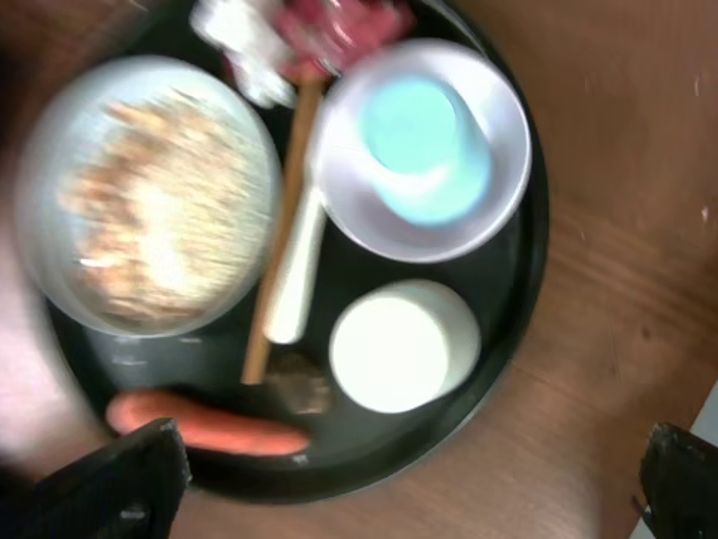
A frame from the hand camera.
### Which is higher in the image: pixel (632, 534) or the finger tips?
The finger tips.

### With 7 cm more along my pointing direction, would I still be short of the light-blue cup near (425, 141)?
Yes.

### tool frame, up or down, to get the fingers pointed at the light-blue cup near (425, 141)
Up.

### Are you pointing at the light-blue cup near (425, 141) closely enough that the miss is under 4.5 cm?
Yes.

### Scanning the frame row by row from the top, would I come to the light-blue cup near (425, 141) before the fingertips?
Yes.

